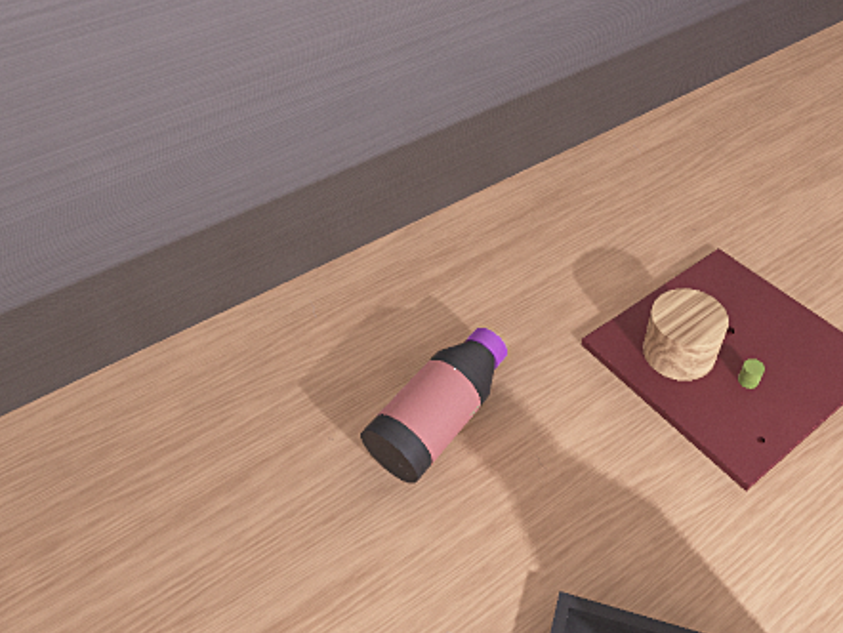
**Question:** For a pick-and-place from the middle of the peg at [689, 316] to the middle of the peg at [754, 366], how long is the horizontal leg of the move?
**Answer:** about 5.2 centimetres

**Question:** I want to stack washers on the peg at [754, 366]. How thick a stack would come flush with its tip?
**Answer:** about 1.6 centimetres

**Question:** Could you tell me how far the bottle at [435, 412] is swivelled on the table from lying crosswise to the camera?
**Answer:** about 51°

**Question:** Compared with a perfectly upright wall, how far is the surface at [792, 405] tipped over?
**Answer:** about 90°

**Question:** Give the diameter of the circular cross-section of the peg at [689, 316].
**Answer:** about 5.3 centimetres

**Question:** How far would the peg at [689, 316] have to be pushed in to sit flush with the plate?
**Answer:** about 4.1 centimetres

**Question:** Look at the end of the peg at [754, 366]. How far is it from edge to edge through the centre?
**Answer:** about 1.4 centimetres

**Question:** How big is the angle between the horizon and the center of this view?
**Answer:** about 49°

